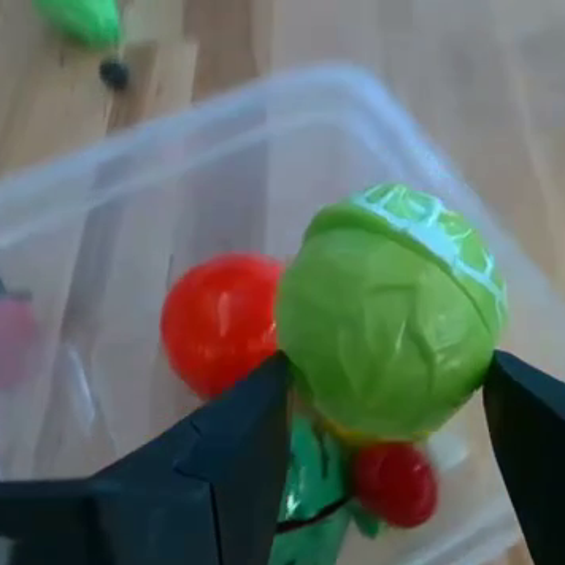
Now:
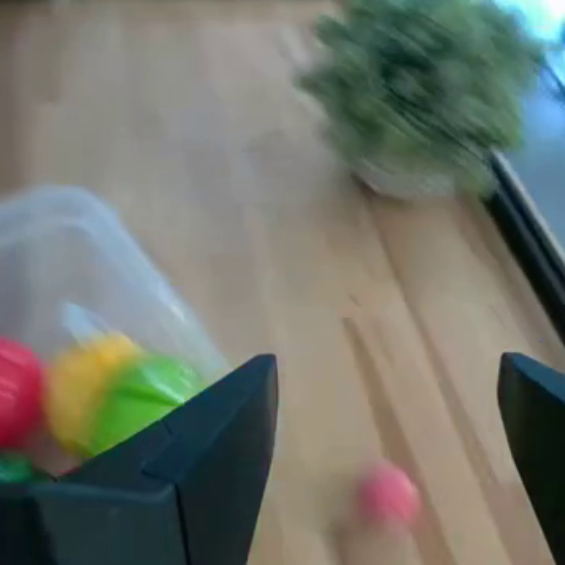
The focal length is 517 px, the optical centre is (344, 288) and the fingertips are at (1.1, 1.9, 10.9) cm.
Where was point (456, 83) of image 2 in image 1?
out of view
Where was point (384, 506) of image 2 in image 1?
out of view
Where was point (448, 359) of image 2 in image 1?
out of view
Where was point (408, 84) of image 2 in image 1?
out of view
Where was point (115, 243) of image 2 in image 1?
[388, 134]
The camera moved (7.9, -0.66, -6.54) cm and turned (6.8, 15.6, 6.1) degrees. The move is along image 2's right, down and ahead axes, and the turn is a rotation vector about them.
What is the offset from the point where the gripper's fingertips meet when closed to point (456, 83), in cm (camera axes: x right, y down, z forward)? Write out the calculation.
In image 1: out of view, so can't triangulate
Depth by eye ≈ 29.1 cm
Right of the camera = (x − centre x) × depth / focal length = (456 − 344) × 29.1 / 517 = 6.3 cm
Down from the camera = (y − centre y) × depth / focal length = (83 − 288) × 29.1 / 517 = -11.5 cm
From the fingertips = (right, down, depth) − fingertips = (6.3, -11.5, 29.1) − (1.1, 1.9, 10.9) = (5.2, -13.4, 18.2) cm
Between the fingers? no
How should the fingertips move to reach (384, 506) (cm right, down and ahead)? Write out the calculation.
In image 1: out of view, so can't triangulate
Depth by eye ≈ 24.4 cm
Right of the camera = (x − centre x) × depth / focal length = (384 − 344) × 24.4 / 517 = 1.9 cm
Down from the camera = (y − centre y) × depth / focal length = (506 − 288) × 24.4 / 517 = 10.3 cm
From the fingertips = (right, down, depth) − fingertips = (1.9, 10.3, 24.4) − (1.1, 1.9, 10.9) = (0.8, 8.4, 13.5) cm
Between the fingers? no
